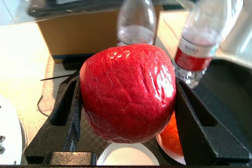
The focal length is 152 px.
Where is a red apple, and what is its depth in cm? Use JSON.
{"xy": [128, 92], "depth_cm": 8.3}
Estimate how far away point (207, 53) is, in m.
0.258
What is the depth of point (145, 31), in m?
0.251
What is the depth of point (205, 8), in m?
0.220
